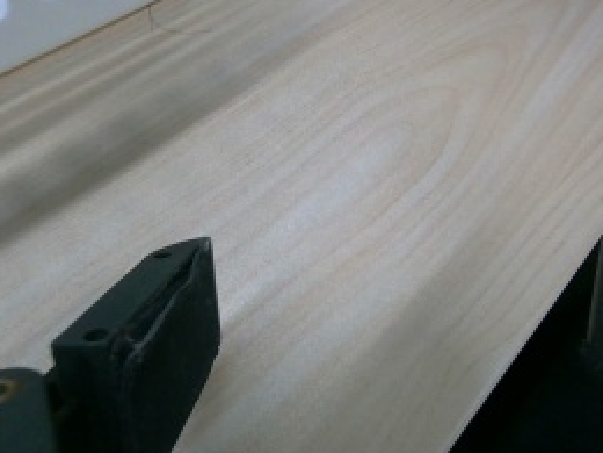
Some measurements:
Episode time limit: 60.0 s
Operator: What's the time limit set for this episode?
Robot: The episode time limit is 60.0 s.
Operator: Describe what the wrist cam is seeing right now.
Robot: The view is mostly a pale surface with a wood-grain pattern and some soft shadows. A dark gripper finger comes in at the lower left, and there is a dark area at the lower right. A whitish surface shows in the top left corner.
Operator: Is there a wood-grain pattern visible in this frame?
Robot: Yes, across most of it.
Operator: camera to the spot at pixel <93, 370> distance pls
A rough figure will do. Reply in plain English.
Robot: Looks like 0.06m.
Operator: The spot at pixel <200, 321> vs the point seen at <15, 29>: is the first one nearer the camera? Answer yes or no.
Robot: Yes.
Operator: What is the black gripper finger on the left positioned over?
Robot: A light wood-grain surface.
